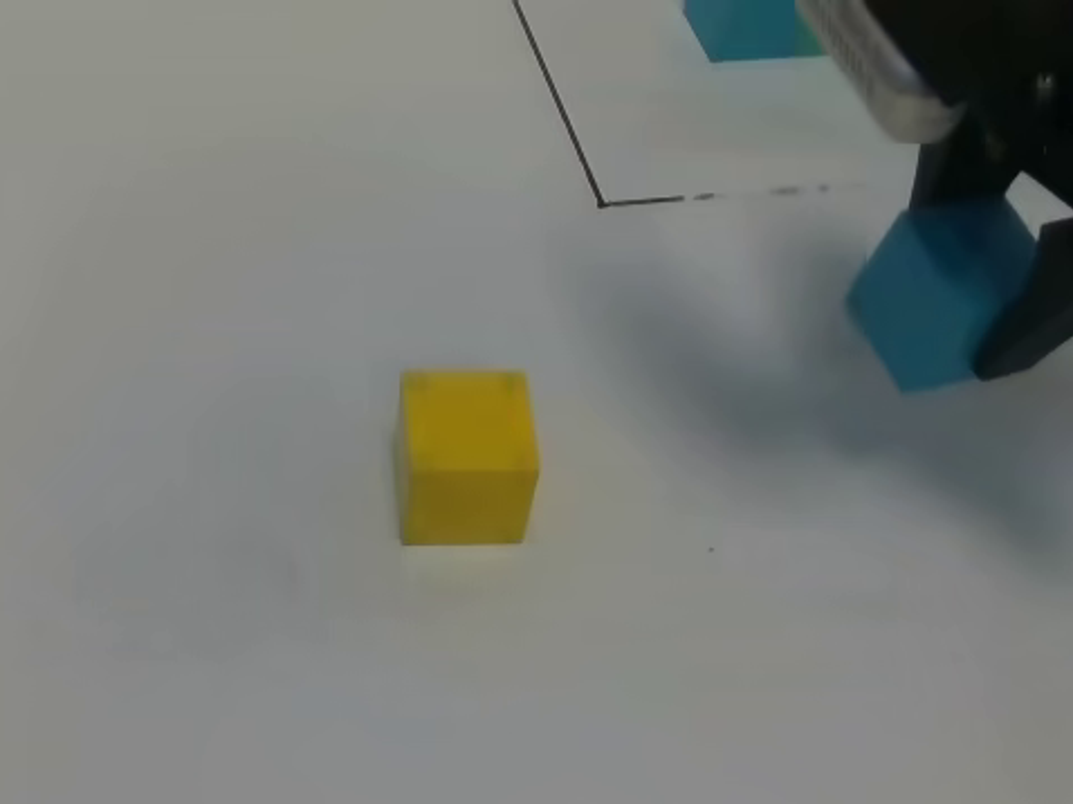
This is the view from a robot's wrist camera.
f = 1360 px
Coming at the sky blue cube at (952, 263) from the side opposite the yellow cube at (468, 459): is that the left or right in the camera image?
1. right
2. left

1

In a mirror-image copy of this photo, is the sky blue cube at (952, 263) to the right or left of the yellow cube at (468, 459)?
1. left
2. right

1

Using screen coordinates where y increases downward, is the dy needed to move a cursor from the sky blue cube at (952, 263) to the yellow cube at (468, 459) negative or positive?
1. positive
2. negative

1

Reading the image from its top edge downward, does the yellow cube at (468, 459) come after the sky blue cube at (952, 263)?
1. no
2. yes

2

